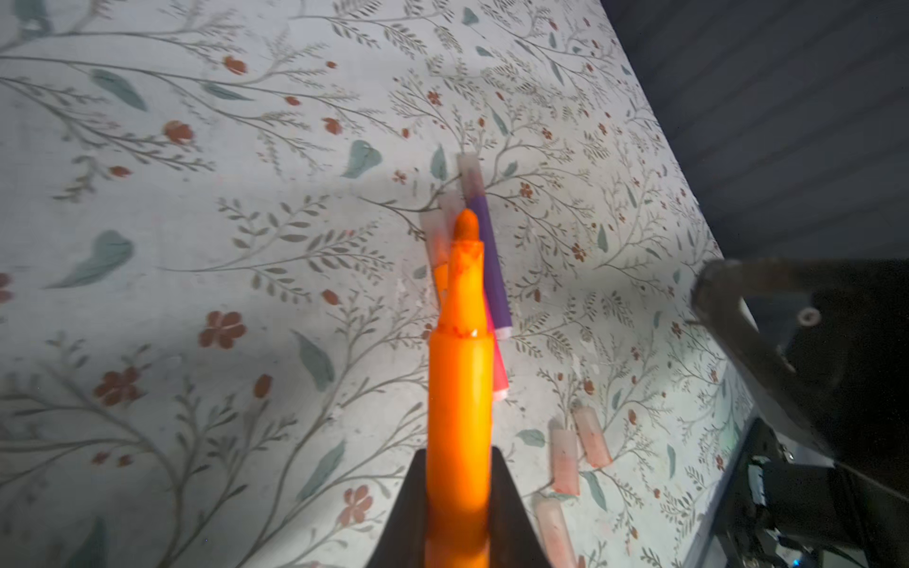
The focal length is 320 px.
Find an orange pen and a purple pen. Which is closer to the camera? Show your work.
Orange pen: at (459, 458), depth ≈ 6.7 cm
Purple pen: at (468, 162), depth ≈ 24.5 cm
Depths: 6.7 < 24.5
Closer: orange pen
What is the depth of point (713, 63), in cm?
51.8
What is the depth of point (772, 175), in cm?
49.3
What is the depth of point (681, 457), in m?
0.294
